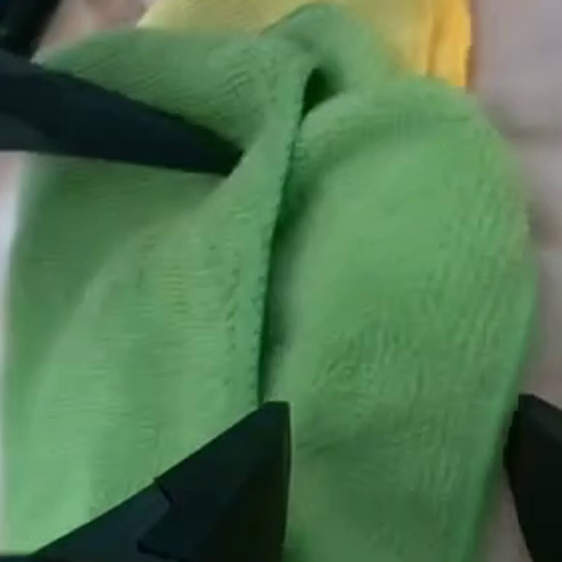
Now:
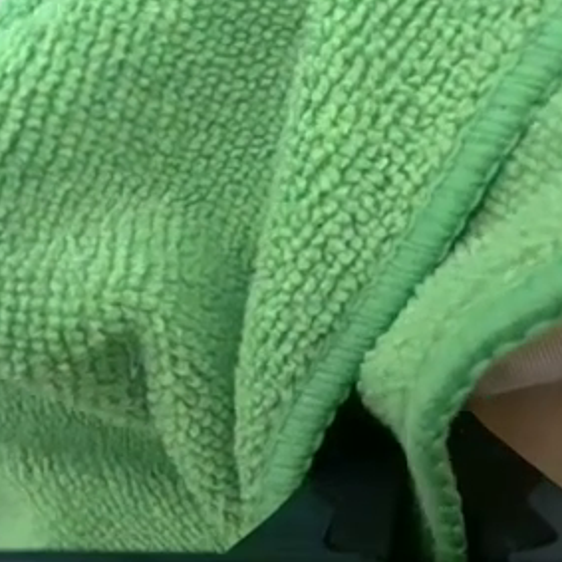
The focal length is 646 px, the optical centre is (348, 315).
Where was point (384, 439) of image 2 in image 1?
on the gripper
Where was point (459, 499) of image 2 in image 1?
on the gripper
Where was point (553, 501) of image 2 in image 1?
on the gripper
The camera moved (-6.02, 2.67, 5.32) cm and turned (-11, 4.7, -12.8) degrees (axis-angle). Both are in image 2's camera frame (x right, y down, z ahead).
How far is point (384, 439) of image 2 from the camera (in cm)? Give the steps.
Same point in image 1: it moves with the camera, so can't triangulate
Depth ≈ 8.3 cm
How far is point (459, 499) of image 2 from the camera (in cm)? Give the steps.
Same point in image 1: it moves with the camera, so can't triangulate
Depth ≈ 7.1 cm
